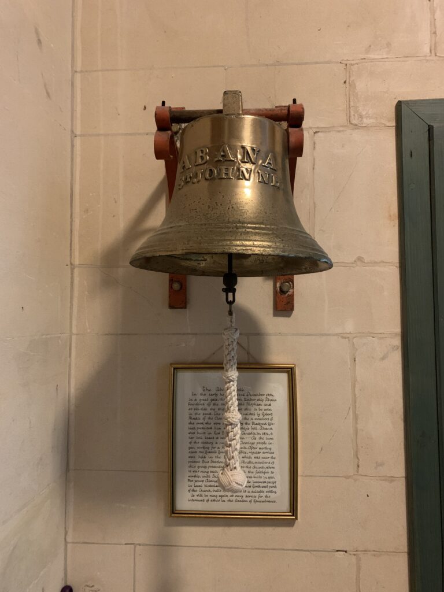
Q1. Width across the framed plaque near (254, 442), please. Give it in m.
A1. I'd put it at 0.288 meters.

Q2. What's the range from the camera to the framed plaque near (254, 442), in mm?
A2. Around 961 millimeters.

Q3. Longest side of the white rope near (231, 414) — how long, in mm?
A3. About 330 millimeters.

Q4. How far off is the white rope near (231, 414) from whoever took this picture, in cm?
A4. The depth is 78.6 centimeters.

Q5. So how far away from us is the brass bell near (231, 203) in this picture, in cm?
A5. Approximately 67.2 centimeters.

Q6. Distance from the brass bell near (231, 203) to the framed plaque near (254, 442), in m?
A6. About 0.566 meters, straight-line.

